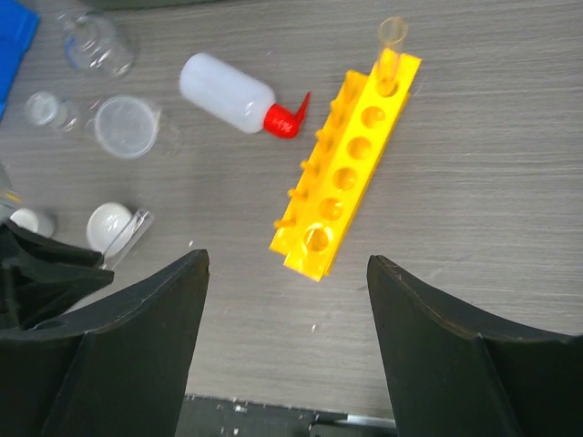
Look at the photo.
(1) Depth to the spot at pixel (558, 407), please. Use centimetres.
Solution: 4.8 centimetres
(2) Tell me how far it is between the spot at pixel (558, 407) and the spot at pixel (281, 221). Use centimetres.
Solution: 36.3 centimetres
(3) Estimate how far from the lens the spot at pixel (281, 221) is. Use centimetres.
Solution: 40.6 centimetres
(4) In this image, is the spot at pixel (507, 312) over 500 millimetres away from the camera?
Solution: no
